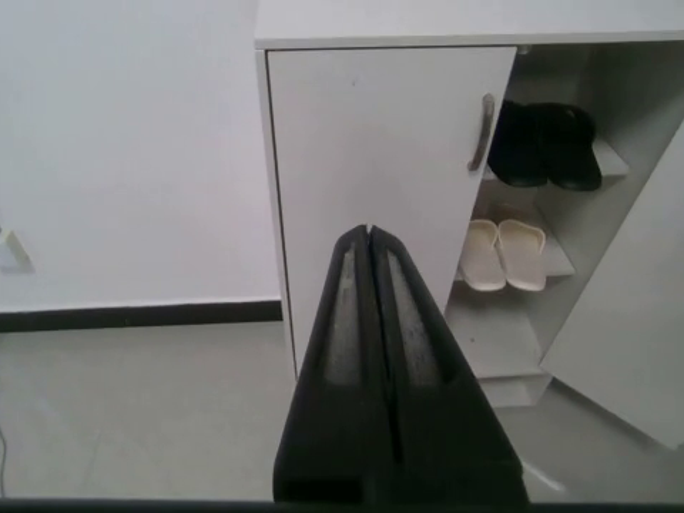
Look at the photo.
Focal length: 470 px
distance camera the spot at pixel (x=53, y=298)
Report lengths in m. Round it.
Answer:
approx. 1.00 meters
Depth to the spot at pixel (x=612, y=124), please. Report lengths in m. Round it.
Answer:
approx. 0.69 meters
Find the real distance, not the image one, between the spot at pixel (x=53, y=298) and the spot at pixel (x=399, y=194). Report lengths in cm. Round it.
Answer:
approx. 84 centimeters
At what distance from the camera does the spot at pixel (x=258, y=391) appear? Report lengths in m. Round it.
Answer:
approx. 0.98 meters
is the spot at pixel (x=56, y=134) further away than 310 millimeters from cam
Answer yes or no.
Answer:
yes
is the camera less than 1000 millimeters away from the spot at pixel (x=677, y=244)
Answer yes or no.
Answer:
yes
